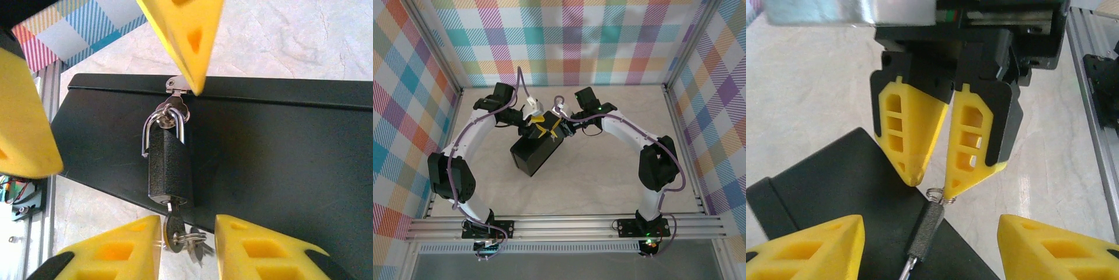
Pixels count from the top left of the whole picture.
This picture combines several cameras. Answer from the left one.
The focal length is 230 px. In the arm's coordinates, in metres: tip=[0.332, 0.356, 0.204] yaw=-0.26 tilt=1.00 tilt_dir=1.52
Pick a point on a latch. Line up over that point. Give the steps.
Latch: pixel (175, 85)
Spot straight below the gripper: (194, 230)
Gap right in the image ~ -0.010 m
Gap up in the image ~ 0.086 m
Image right, in the arm's axes = (cos(yaw), sin(yaw)) = (cos(-0.26), sin(-0.26)) = (0.966, -0.257)
Image up, in the arm's axes = (-sin(yaw), cos(yaw)) = (0.257, 0.966)
Move = gap right * image right + gap up * image up = -0.010 * (0.966, -0.257) + 0.086 * (0.257, 0.966) = (0.012, 0.086) m
Target = tip + move = (0.332, 0.356) + (0.012, 0.086) = (0.344, 0.442) m
Distance to move = sqrt(0.012**2 + 0.086**2) = 0.087 m
Already lined up (within 0.02 m)? 0.087 >= 0.02, so no
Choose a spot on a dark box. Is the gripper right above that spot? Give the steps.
Dark box: pixel (280, 151)
Spot straight below the gripper: (194, 230)
Gap right in the image ~ 0.042 m
Gap up in the image ~ 0.032 m
Image right, in the arm's axes = (cos(yaw), sin(yaw)) = (cos(-0.26), sin(-0.26)) = (0.966, -0.257)
Image up, in the arm's axes = (-sin(yaw), cos(yaw)) = (0.257, 0.966)
Move = gap right * image right + gap up * image up = 0.042 * (0.966, -0.257) + 0.032 * (0.257, 0.966) = (0.049, 0.020) m
Target = tip + move = (0.332, 0.356) + (0.049, 0.020) = (0.381, 0.376) m
Distance to move = sqrt(0.049**2 + 0.020**2) = 0.053 m
Lined up (within 0.02 m)? 0.053 >= 0.02, so no
